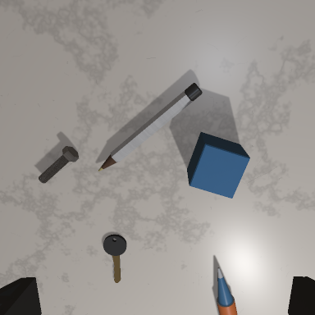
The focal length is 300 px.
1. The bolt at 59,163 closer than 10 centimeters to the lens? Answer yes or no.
no
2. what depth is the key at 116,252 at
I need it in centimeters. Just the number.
28.3
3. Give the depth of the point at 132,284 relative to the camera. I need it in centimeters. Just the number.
29.9
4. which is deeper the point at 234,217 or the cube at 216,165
point at 234,217
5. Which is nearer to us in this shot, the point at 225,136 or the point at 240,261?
point at 225,136
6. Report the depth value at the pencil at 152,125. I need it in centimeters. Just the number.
23.4
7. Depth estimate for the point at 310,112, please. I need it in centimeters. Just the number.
23.5
